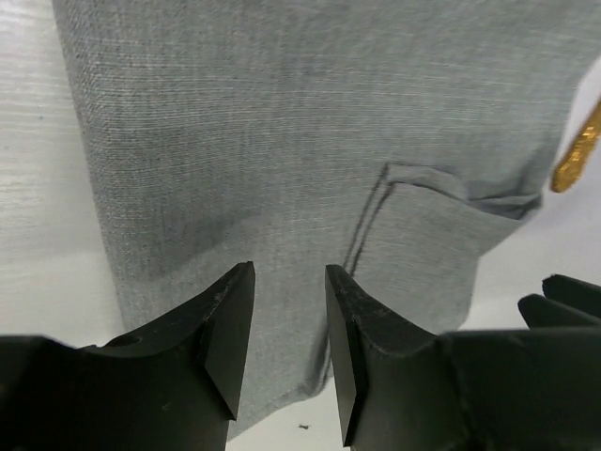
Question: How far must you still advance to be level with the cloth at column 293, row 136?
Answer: 0.053m

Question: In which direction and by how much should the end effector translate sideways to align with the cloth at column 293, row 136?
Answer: right: 0.002m

